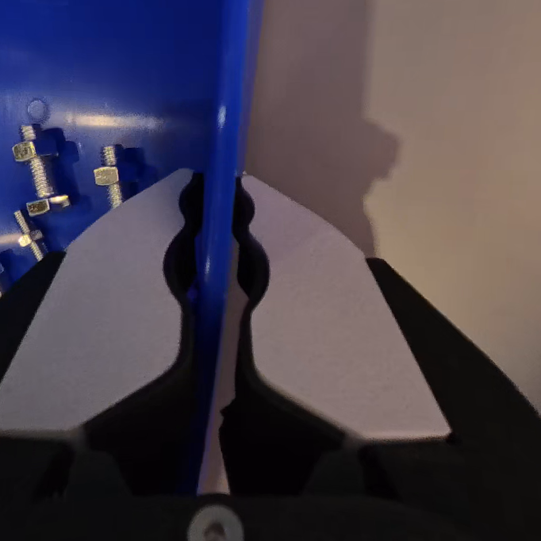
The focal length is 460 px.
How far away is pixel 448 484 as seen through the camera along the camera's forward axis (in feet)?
0.210

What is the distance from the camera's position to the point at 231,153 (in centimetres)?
9.2

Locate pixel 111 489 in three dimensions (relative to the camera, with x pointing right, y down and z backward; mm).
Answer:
(-19, 26, -57)

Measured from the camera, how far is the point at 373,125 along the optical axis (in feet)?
0.579

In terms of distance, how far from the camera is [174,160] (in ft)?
0.592

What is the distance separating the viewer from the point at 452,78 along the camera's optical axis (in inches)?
6.63

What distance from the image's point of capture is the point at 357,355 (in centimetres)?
7.8

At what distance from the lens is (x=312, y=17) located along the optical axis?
0.550 feet

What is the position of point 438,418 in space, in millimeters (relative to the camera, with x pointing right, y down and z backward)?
(23, 20, -71)

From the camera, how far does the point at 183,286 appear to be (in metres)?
0.105

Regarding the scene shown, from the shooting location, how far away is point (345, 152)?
181 mm
